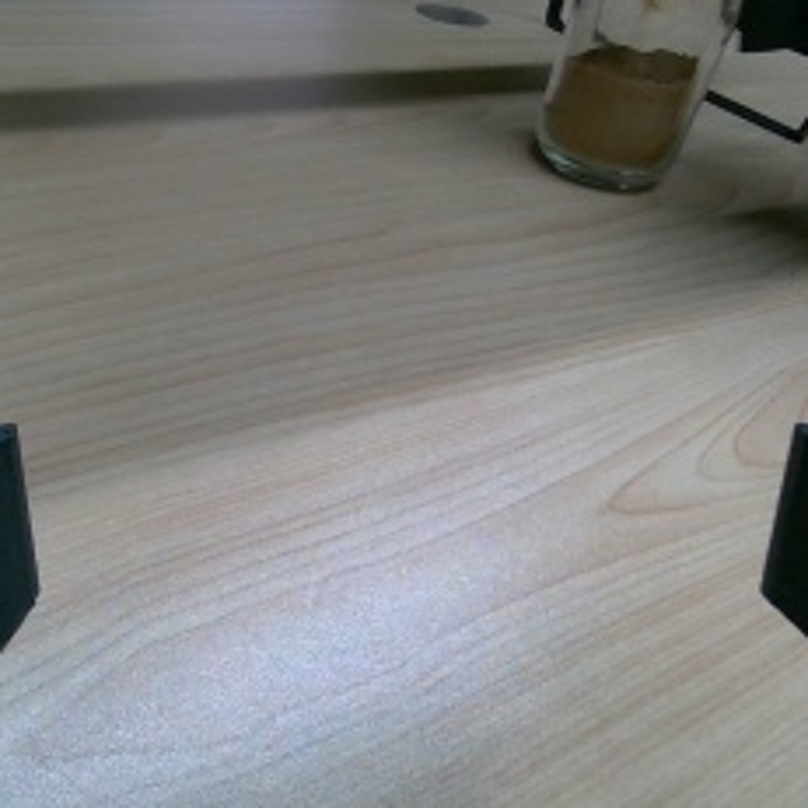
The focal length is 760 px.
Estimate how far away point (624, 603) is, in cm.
12.1
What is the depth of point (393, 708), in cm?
10.2
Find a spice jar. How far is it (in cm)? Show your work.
Pixel: (648, 29)
Endpoints: (561, 62), (701, 95)
Span in the image = sqrt((701 - 561)**2 + (95 - 62)**2) = 144 px
True span ~ 4.4 cm
Distance = focal length * true span / span in the image = 760 * 4.4 / 144 = 23.2 cm
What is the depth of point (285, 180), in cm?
22.6
